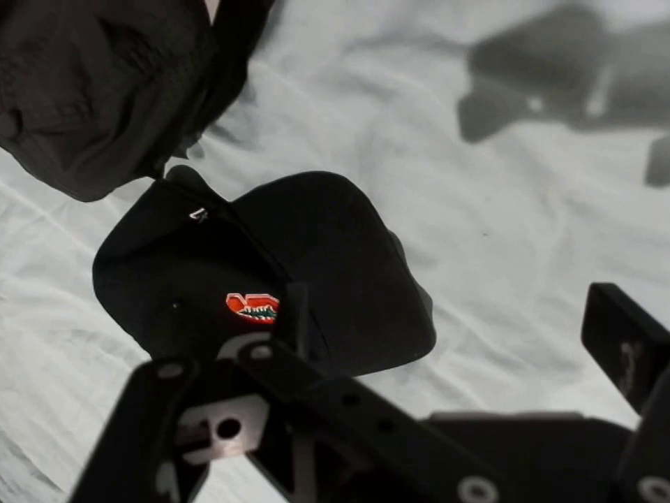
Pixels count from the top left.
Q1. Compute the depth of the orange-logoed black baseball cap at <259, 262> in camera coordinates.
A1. 338 mm

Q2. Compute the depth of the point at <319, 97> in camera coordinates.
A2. 284 mm

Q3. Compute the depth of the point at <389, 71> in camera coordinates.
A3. 256 mm

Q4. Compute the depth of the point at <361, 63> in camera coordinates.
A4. 262 mm

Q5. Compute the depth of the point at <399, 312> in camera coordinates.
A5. 325 mm

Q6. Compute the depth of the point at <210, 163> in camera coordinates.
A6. 356 mm

